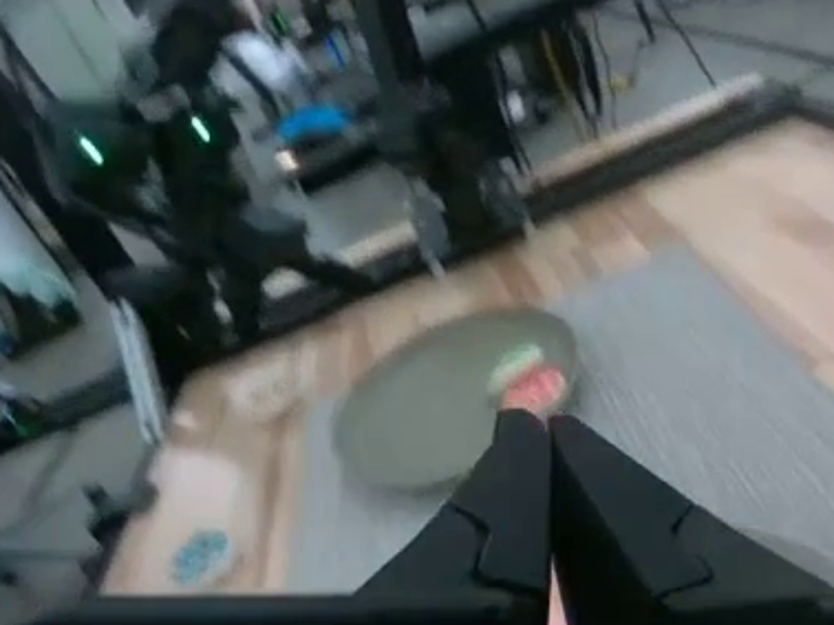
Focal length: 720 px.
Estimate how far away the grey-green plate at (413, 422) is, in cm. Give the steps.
Actual size ≈ 19.2 cm
Edges: (349, 467), (564, 320)
Size in pixels = √((564 - 349)² + (467 - 320)²) = 260 px
Depth = focal length · actual size / size in pixels = 720 · 19.2 / 260 = 53.2 cm
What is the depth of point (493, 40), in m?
1.249
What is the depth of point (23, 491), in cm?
244.1
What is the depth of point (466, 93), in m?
1.254
